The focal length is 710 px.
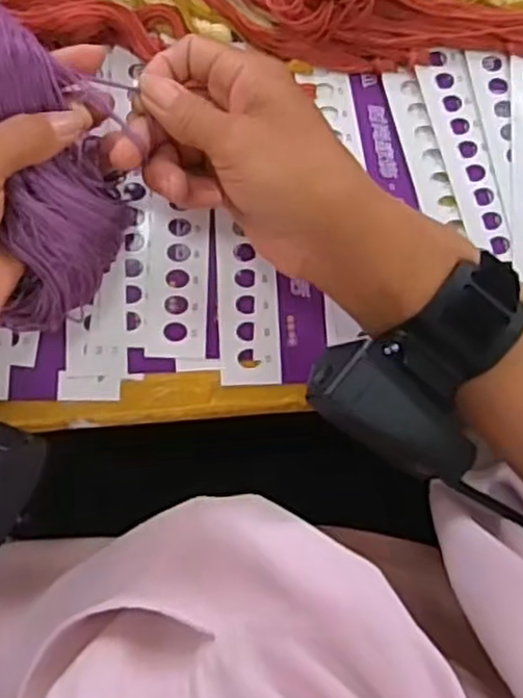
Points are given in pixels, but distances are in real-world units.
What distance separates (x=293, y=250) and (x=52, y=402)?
146mm

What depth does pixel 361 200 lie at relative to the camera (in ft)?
0.955

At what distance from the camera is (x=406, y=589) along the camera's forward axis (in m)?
0.408

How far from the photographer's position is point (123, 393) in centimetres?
36.6

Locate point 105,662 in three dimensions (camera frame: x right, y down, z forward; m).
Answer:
(-0.063, 0.117, 0.309)

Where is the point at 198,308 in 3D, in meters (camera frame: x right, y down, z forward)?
(-0.033, -0.024, 0.368)

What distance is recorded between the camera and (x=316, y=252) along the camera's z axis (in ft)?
1.011

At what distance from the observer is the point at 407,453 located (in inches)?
12.64

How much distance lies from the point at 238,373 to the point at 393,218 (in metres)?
0.121

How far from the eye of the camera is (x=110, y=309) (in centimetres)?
36.5

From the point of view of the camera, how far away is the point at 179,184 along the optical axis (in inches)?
12.47

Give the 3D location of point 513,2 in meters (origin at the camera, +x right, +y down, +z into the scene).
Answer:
(0.143, -0.196, 0.382)

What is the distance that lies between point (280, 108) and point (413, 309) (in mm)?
101

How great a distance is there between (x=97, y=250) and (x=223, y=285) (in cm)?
7.3

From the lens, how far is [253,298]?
37.1cm

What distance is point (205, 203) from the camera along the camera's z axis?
0.330m
